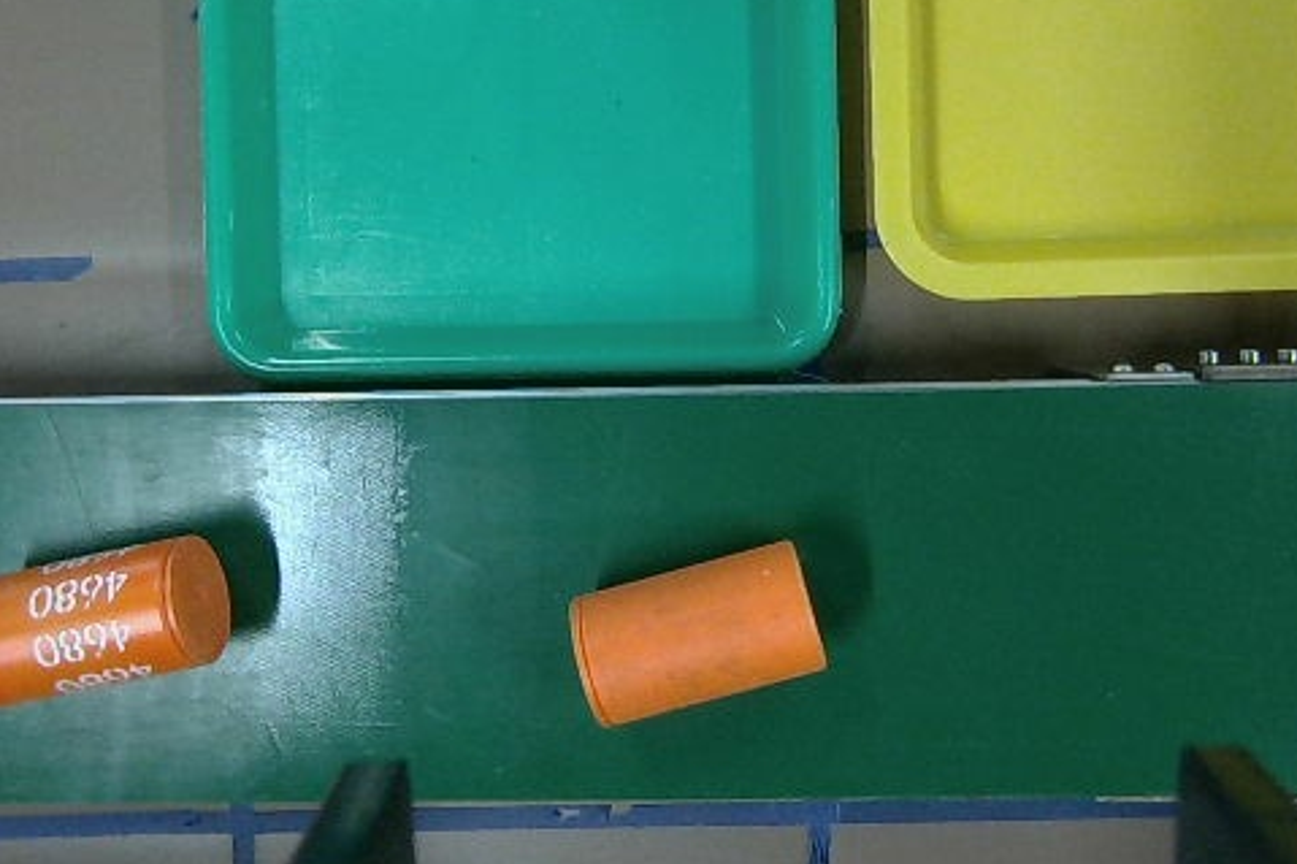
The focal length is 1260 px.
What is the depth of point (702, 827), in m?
0.528
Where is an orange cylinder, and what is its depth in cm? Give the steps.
Position in the image: (142, 610)
Edge pixels: (75, 558), (101, 682)
Span in pixels = sqrt((101 - 75)^2 + (682 - 558)^2) = 127 px
True span ≈ 4.5 cm
Distance from the camera = focal length * true span / span in pixels = 1260 * 4.5 / 127 = 44.6 cm
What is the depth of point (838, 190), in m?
0.498
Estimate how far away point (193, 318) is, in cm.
52.9
